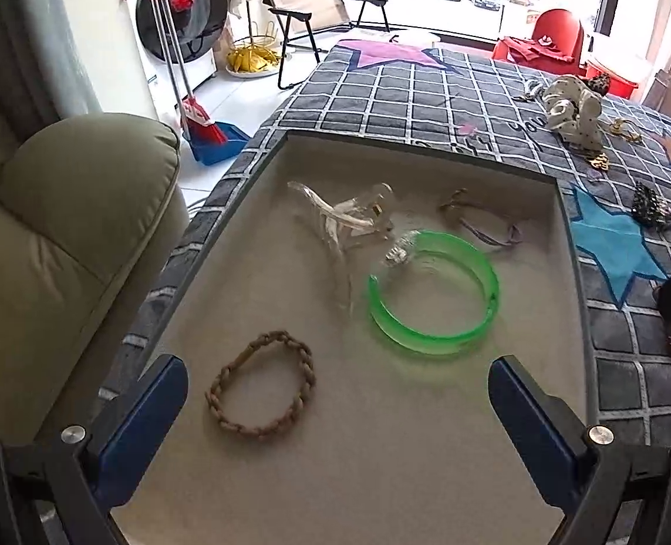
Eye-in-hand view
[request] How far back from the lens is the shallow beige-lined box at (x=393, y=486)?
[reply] ~0.14 meters.
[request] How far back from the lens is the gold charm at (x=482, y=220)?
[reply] ~0.24 meters.
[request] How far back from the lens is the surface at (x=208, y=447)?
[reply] ~0.15 meters.
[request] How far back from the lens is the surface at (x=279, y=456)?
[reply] ~0.15 meters.
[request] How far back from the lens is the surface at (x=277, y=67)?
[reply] ~1.72 meters.
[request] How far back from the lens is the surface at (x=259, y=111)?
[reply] ~1.46 meters.
